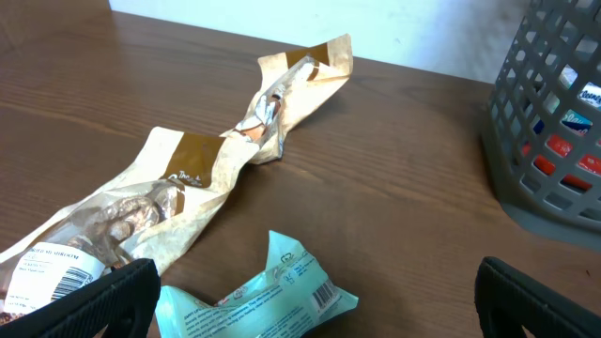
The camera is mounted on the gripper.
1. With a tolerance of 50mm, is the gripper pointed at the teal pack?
no
